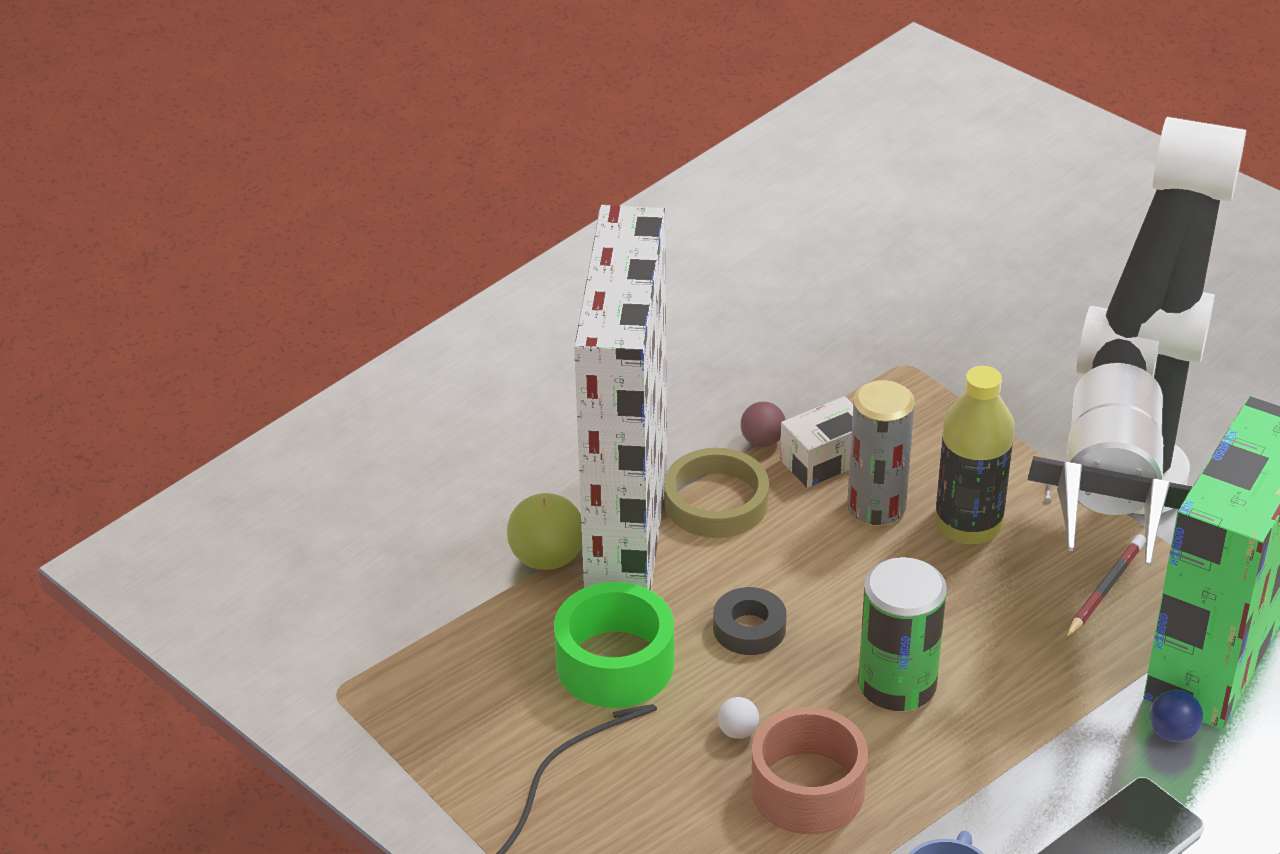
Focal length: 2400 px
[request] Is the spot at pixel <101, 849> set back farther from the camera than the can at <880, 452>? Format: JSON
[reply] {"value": true}
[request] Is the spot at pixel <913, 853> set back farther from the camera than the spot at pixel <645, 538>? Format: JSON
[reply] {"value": false}
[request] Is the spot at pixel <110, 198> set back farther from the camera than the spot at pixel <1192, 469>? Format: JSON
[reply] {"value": true}
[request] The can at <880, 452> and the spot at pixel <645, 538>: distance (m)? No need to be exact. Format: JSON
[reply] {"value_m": 0.2}
